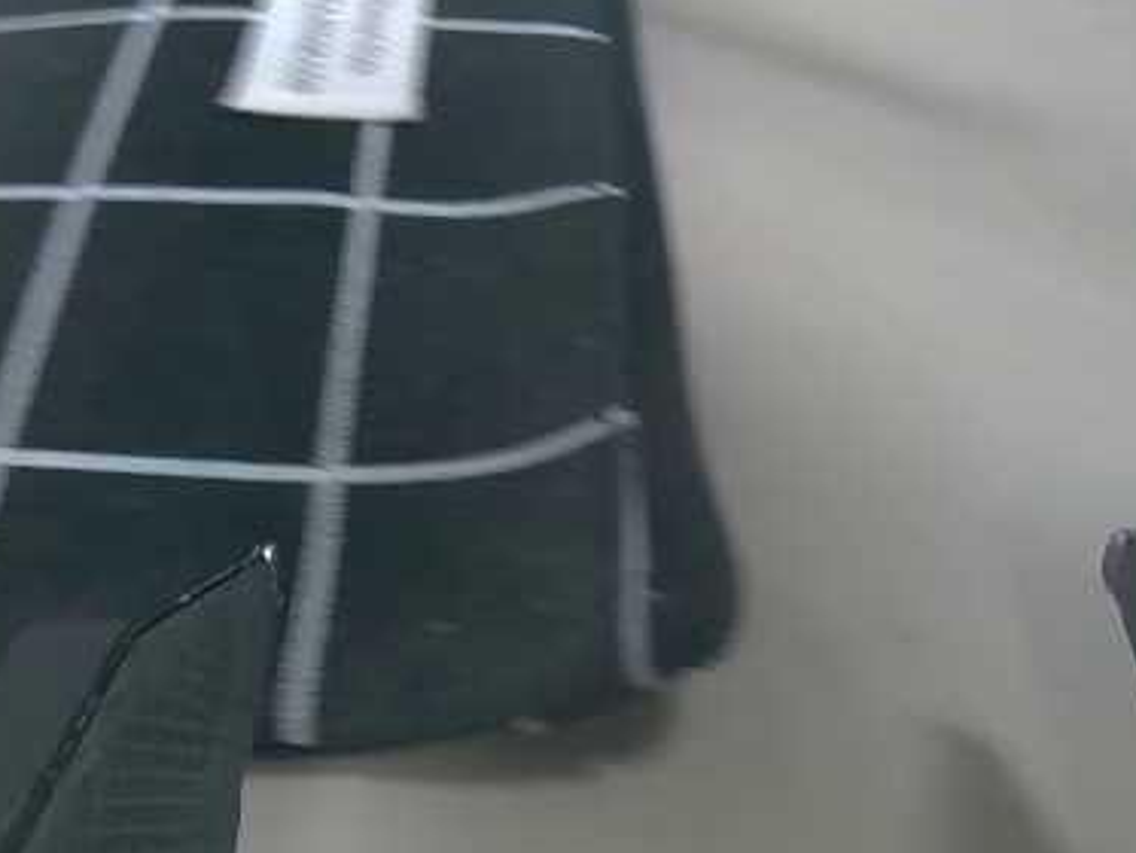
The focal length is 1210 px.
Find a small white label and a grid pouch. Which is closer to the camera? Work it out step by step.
Small white label: at (339, 35), depth ≈ 17.0 cm
Grid pouch: at (22, 330), depth ≈ 13.4 cm
Comparison: 13.4 < 17.0
Closer: grid pouch
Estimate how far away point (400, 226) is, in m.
0.15
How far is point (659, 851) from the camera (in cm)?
11.3
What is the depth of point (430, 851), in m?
0.11
